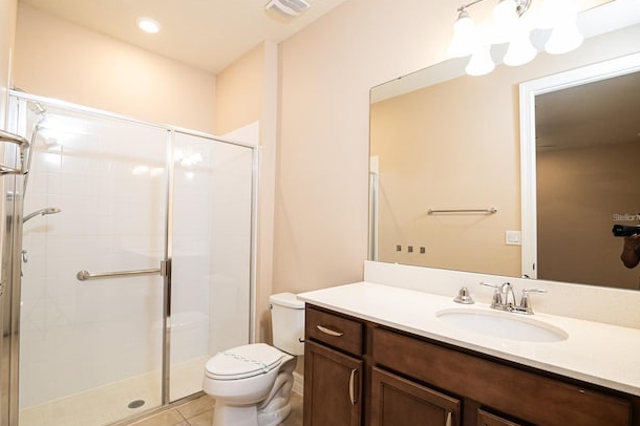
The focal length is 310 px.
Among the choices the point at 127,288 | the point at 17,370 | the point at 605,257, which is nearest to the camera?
the point at 605,257

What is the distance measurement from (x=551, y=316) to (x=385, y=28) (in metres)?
1.70

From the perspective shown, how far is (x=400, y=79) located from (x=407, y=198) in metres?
0.68

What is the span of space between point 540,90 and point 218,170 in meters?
2.24

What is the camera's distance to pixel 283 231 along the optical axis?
2.51 meters

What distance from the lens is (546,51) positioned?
1.33m

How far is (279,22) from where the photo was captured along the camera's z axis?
231cm

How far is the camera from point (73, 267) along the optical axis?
6.87 feet

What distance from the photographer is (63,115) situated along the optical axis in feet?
6.30

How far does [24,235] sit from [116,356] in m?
1.03

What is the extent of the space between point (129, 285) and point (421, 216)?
2129 mm

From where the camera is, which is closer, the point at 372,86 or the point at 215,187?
the point at 372,86

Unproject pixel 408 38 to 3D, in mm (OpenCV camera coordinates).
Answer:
(491, -969, 1761)

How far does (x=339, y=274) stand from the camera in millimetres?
2068

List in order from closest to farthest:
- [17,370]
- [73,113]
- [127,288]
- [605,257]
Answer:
[605,257] < [17,370] < [73,113] < [127,288]

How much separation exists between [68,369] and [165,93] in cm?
227

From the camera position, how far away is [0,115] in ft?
4.06

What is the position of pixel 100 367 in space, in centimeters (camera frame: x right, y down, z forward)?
(-155, 109, 218)

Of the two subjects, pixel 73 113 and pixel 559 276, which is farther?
pixel 73 113

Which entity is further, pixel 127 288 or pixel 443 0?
pixel 127 288

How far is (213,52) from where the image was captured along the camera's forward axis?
2.74 meters

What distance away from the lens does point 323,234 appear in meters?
2.19

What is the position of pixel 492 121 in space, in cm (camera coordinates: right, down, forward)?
(80, -43, 147)
